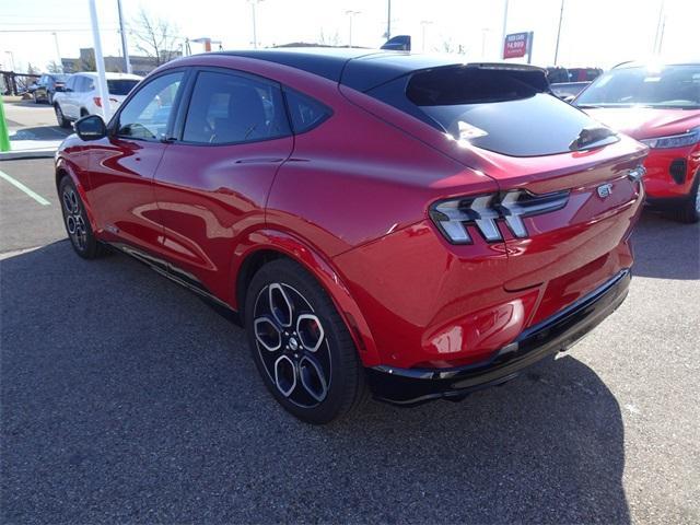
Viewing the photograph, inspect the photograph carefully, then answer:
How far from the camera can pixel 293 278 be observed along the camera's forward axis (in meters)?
2.30

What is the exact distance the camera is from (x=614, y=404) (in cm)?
264

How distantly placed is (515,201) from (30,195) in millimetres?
7506

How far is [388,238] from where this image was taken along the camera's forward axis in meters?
1.91

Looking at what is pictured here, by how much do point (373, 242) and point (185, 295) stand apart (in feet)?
8.21

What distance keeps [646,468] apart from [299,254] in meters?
1.71

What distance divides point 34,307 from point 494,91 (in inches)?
134

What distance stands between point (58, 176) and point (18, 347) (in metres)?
2.19

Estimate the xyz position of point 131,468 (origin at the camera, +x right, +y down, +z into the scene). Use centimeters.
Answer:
(-93, 87, 224)

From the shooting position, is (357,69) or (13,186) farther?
(13,186)

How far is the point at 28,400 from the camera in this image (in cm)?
271

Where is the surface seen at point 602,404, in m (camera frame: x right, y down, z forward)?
(1.26, 0.71, 2.64)

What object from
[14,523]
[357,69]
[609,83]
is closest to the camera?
[14,523]

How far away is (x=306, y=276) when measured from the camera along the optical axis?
7.41 ft

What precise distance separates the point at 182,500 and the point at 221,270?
116cm

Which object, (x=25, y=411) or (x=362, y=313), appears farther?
(x=25, y=411)

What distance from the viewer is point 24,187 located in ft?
25.9

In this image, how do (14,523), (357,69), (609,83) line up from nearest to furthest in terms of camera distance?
(14,523) → (357,69) → (609,83)

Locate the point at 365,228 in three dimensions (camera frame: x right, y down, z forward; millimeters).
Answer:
(59, -129, 1978)

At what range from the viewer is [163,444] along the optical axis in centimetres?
238

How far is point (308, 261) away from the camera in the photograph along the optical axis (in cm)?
219

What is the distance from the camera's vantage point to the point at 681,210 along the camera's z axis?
5613mm
